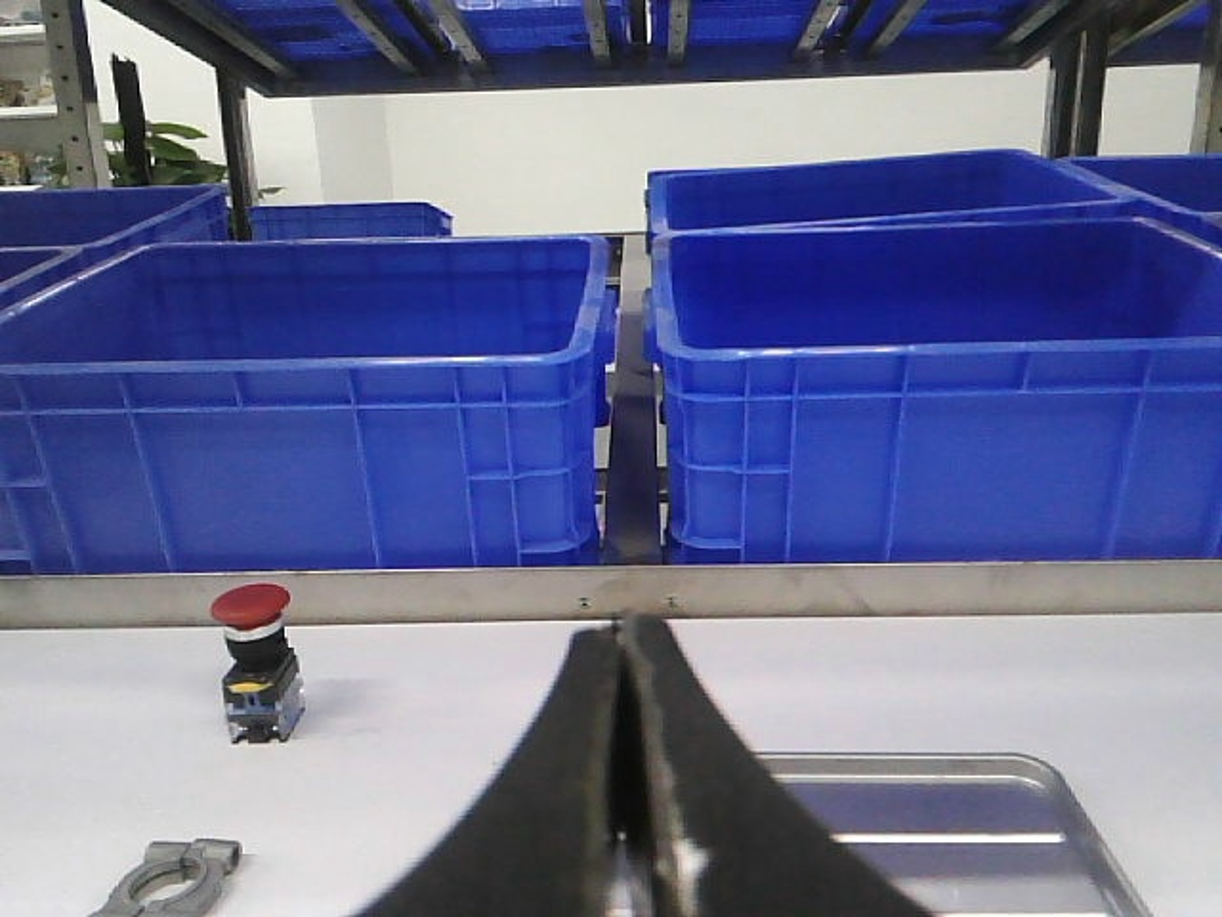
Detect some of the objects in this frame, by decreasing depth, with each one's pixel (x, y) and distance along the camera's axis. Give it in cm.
- blue plastic bin: [102, 224], 114.7 cm
- blue plastic bin: [1184, 191], 108.4 cm
- blue plastic bin: [982, 186], 108.0 cm
- blue plastic bin: [380, 404], 56.7 cm
- blue plastic bin: [1011, 390], 54.6 cm
- black bottle with red cap: [264, 686], 47.9 cm
- gray metal tray: [976, 835], 40.3 cm
- gray metal ring tool: [203, 864], 39.1 cm

